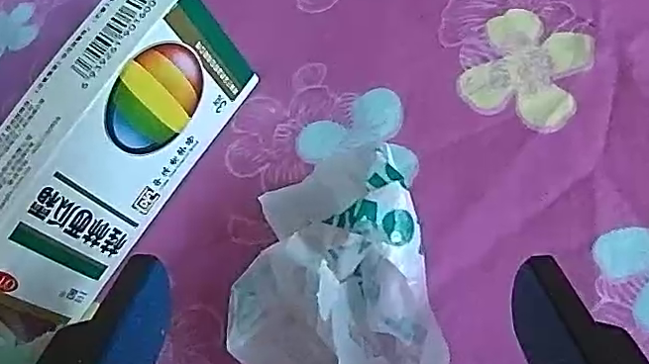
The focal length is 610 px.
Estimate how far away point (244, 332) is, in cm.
13.5
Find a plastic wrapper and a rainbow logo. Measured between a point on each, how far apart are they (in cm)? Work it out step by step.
Plastic wrapper: at (334, 318), depth ≈ 12.6 cm
Rainbow logo: at (153, 99), depth ≈ 16.3 cm
Offset across the image ≈ 6.9 cm
Depth offset = 16.3 - 12.6 = 3.7 cm
Straight-line distance = √(offset across the image² + depth offset²) = √(6.9² + 3.7²) = 7.8 cm
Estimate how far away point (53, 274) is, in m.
0.157
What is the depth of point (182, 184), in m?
0.187
